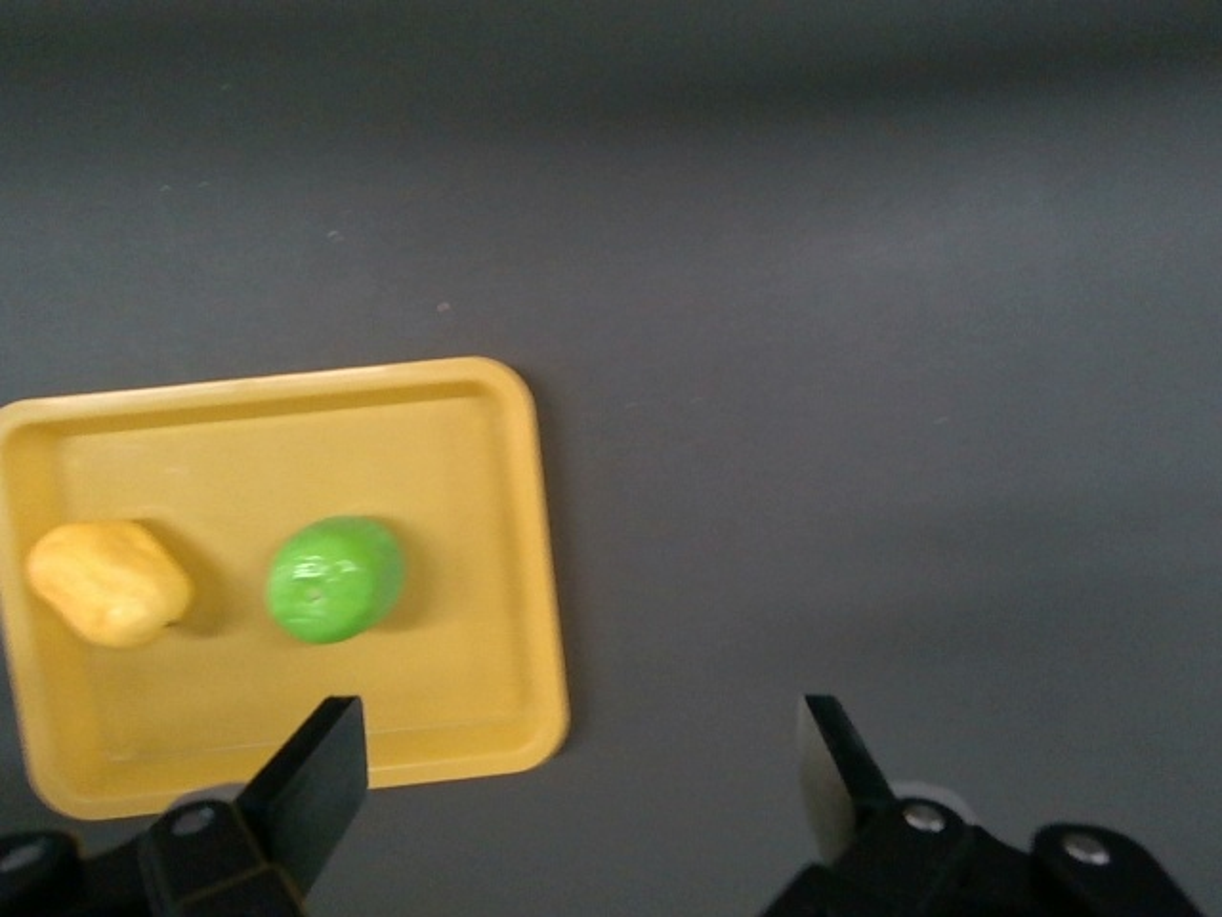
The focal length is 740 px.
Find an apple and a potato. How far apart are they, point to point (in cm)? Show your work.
Apple: pixel (335, 575), depth ≈ 41.7 cm
Potato: pixel (107, 583), depth ≈ 41.8 cm
Gap in the image plane ≈ 13.1 cm
Depth gap = 41.8 - 41.7 = 0.1 cm
Straight-line distance = √(gap in the image plane² + depth gap²) = √(13.1² + 0.1²) = 13.1 cm
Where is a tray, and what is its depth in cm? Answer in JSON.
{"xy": [233, 703], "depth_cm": 47.7}
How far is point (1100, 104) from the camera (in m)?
0.477
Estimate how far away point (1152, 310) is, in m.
0.492
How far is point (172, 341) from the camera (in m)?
0.455
